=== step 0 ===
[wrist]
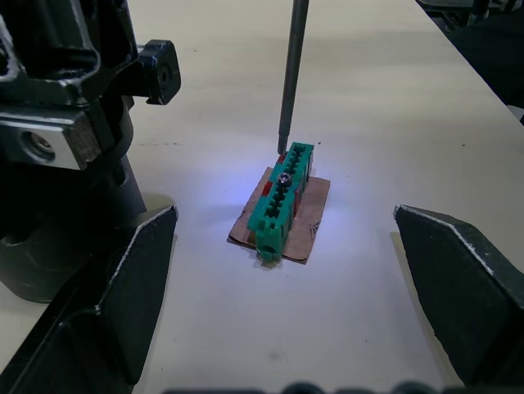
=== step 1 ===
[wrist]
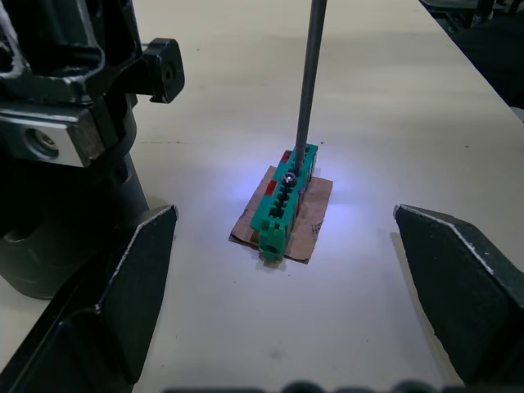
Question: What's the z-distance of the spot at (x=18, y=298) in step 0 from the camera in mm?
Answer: 97mm.

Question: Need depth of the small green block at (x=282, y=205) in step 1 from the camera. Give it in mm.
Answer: 110mm from the camera.

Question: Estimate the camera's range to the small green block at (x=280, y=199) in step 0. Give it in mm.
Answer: 107mm.

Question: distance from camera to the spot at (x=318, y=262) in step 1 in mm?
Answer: Its depth is about 105mm.

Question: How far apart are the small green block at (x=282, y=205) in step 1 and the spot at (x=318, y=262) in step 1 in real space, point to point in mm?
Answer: Best guess: 23mm.

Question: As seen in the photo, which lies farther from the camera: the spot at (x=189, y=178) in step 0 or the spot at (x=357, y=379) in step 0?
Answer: The spot at (x=189, y=178) in step 0, by depth.

